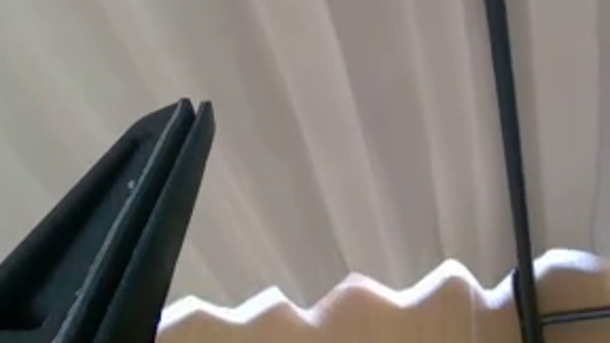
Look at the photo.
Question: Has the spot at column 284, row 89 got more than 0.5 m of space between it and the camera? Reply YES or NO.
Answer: YES

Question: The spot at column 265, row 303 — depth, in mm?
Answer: About 1425 mm

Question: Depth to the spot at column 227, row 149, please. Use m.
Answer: About 1.100 m

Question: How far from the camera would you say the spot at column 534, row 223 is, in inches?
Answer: About 50.0 in

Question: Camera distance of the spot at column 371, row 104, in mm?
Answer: About 1037 mm

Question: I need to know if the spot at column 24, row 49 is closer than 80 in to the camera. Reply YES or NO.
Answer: YES

